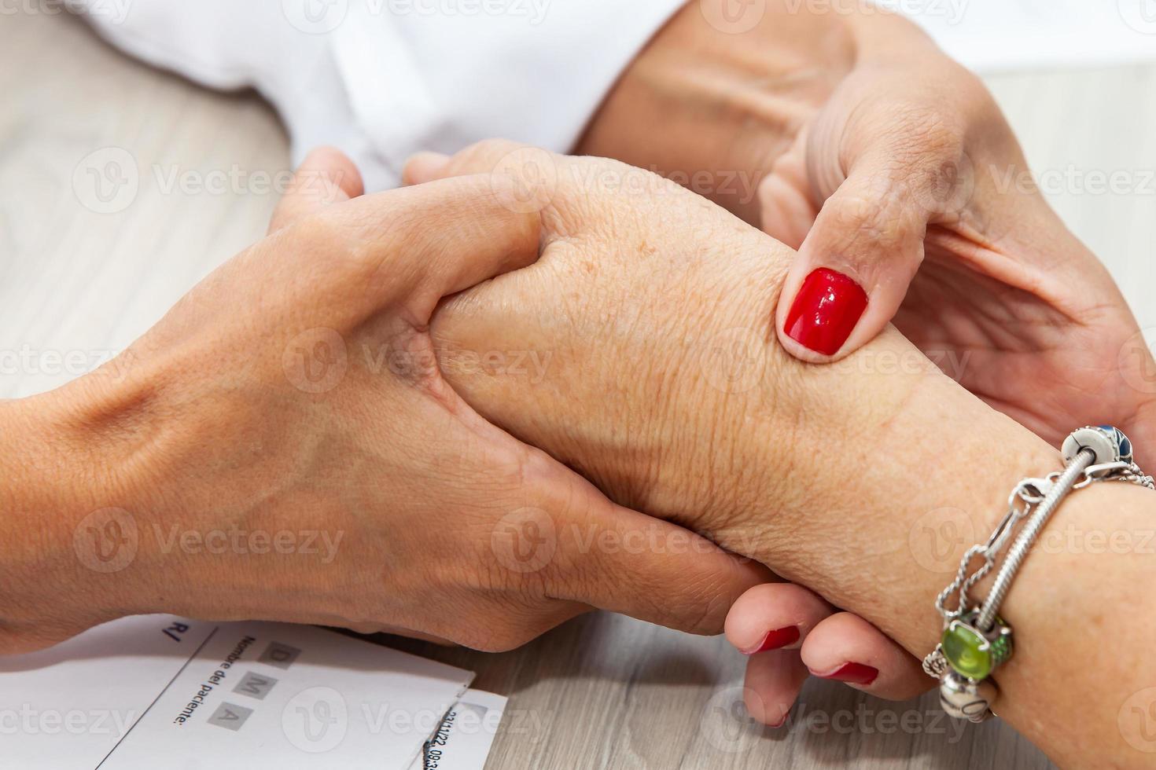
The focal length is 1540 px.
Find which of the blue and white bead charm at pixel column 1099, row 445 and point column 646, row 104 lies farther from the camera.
Point column 646, row 104

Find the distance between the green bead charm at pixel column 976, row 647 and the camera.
30.9 cm

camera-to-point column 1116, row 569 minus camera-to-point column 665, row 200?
-5.0 cm

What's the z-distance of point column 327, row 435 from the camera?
33.6 cm

